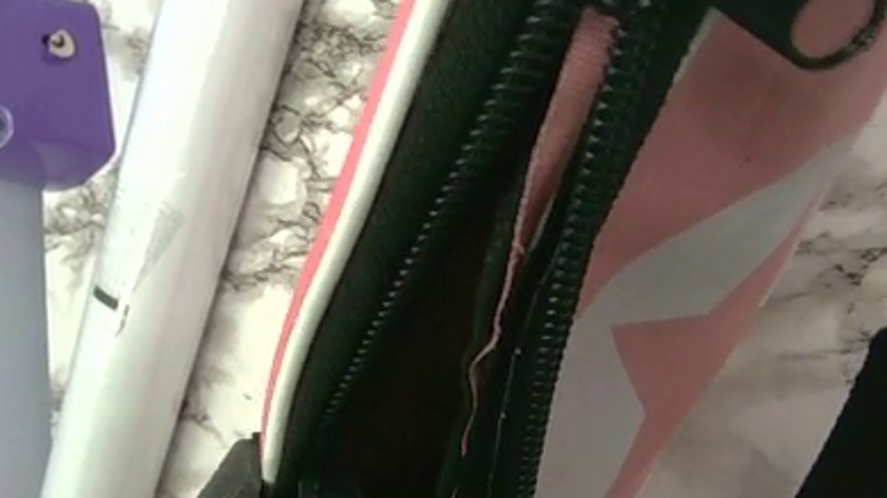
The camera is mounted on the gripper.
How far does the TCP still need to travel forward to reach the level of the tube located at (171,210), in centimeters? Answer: 25.4 centimeters
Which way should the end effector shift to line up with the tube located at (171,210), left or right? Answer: left
